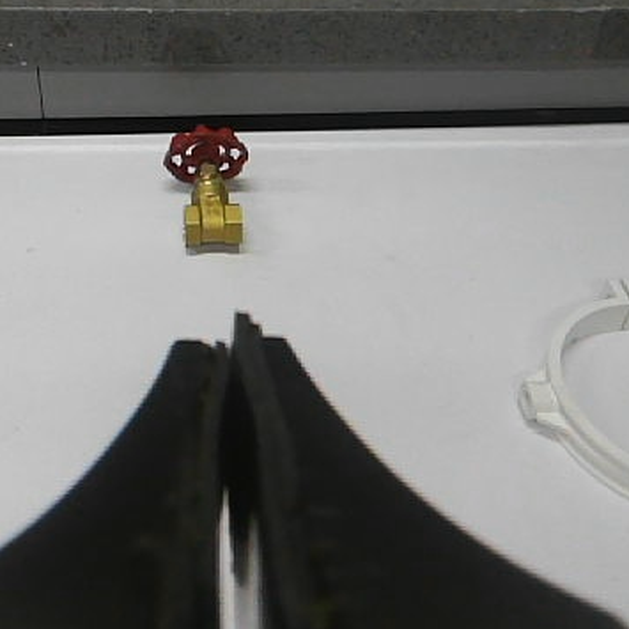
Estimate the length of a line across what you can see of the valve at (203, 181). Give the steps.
Real size ≈ 7.3 cm
Edge pixels: (199, 245), (207, 129)
Size in the image = √((207 − 199)² + (245 − 129)²) = 116 px
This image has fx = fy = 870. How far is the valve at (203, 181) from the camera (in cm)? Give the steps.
Distance = focal length × real size ÷ size in the image = 870 × 7.3 ÷ 116 = 54.8 cm
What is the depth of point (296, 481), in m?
0.081
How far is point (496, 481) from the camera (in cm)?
39.8
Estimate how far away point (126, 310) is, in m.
0.471
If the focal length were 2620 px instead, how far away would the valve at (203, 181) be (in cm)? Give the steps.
Distance = focal length × real size ÷ size in the image = 2620 × 7.3 ÷ 116 = 164.9 cm
